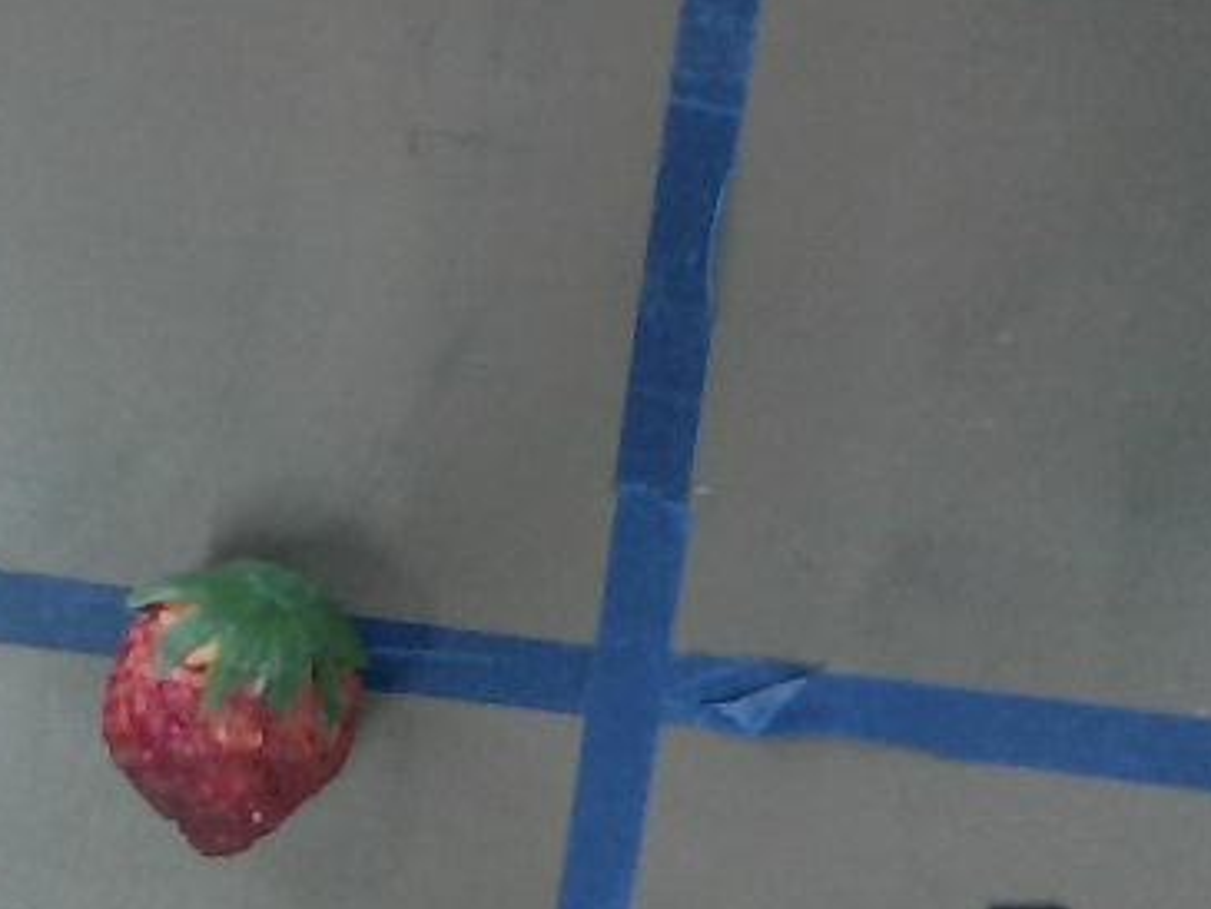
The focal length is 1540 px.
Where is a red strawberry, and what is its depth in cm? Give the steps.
Location: (230, 708)
Endpoints: (134, 595), (324, 785)
Span in the image = √((324 − 134)² + (785 − 595)²) = 269 px
Real span ≈ 3.3 cm
Depth = focal length × real span / span in the image = 1540 × 3.3 / 269 = 18.9 cm
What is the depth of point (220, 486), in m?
0.203
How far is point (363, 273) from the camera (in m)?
0.199
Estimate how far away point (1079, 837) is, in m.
0.208
